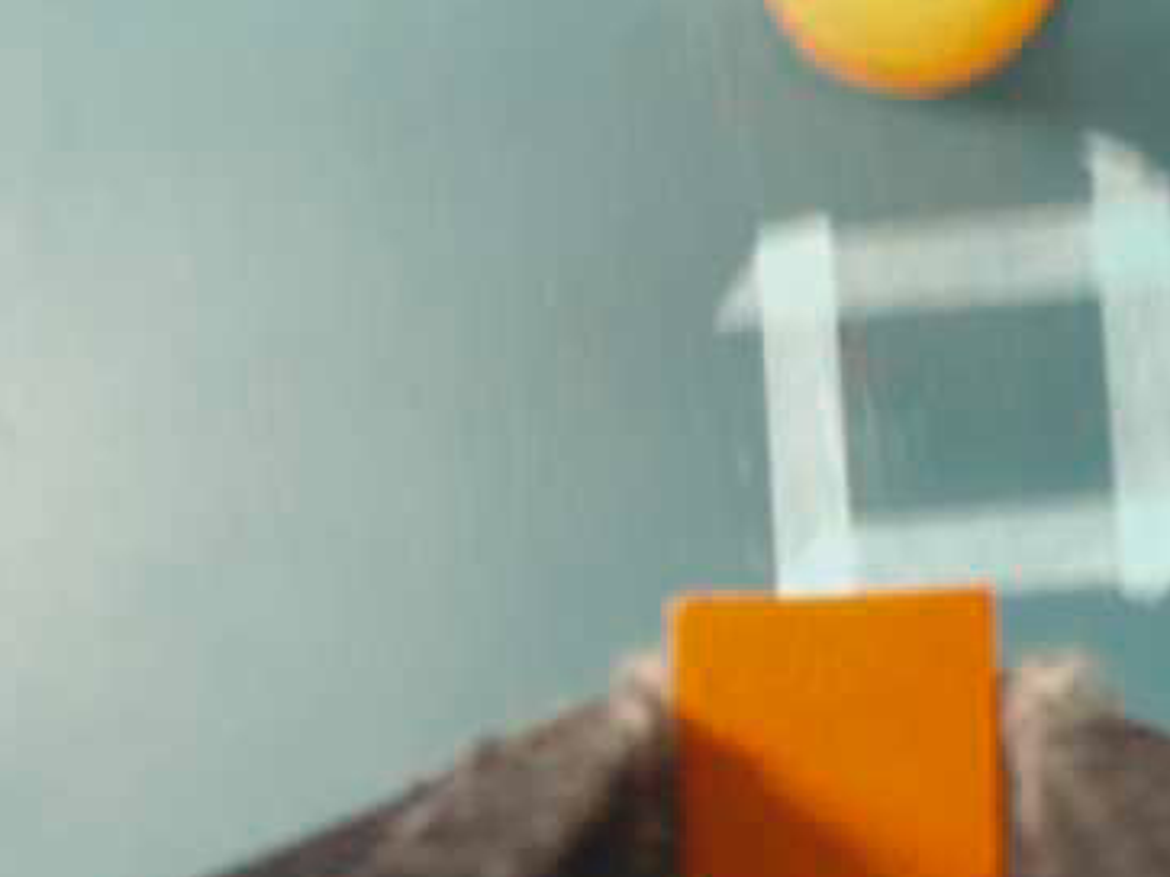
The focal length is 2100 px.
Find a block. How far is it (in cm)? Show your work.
Location: (836, 720)
Edge pixels: (678, 759), (997, 749)
Span in pixels = sqrt((997 - 678)^2 + (759 - 749)^2) = 319 px
Real span: about 2.3 cm
Distance from the camera = focal length * real span / span in pixels = 2100 * 2.3 / 319 = 15.1 cm
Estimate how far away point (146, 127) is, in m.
0.341
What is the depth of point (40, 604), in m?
0.329
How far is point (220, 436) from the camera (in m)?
0.332
